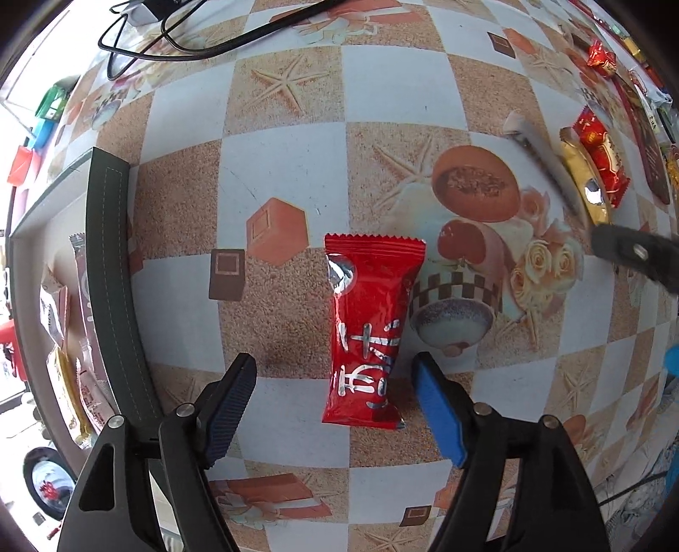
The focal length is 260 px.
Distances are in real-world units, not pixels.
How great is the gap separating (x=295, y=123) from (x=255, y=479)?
8.36 inches

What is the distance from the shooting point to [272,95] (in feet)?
0.362

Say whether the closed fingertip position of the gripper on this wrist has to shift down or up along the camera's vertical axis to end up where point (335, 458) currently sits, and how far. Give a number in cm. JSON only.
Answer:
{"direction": "down", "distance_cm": 6.2}

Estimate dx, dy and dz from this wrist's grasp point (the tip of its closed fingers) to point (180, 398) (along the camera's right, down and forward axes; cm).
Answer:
(-9.4, 3.3, 0.0)

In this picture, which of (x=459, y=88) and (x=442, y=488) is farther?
(x=442, y=488)

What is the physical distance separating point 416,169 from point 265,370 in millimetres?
123

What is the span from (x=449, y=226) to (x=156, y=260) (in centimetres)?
15.7

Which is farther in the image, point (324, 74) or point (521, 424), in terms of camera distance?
point (324, 74)

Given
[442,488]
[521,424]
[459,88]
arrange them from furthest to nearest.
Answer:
[442,488]
[459,88]
[521,424]

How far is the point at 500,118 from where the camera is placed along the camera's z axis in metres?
0.103

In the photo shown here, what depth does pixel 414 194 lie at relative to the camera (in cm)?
11.2

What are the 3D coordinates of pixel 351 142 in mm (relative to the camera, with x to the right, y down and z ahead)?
(8, -71, 111)

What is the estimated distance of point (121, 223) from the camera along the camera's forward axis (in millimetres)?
117

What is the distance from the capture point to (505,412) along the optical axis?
0.119 m

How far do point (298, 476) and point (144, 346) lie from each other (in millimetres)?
125

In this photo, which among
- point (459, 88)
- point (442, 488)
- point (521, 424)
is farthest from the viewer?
point (442, 488)

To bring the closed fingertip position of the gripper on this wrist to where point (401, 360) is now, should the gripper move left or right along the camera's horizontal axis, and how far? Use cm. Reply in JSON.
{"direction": "right", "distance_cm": 3.3}

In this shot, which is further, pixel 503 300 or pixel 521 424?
pixel 503 300

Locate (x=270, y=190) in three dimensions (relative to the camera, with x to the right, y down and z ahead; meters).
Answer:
(-0.030, -0.047, 0.116)

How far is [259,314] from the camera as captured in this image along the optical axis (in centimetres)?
12.2

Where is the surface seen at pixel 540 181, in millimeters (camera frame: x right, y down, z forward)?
(118, -62, 105)

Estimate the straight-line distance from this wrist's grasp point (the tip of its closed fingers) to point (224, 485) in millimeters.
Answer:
133

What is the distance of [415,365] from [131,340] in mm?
158

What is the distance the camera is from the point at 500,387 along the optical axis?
118 mm

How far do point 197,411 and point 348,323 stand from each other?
0.206ft

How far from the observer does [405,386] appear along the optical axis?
0.121 metres

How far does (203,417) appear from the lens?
0.222 feet
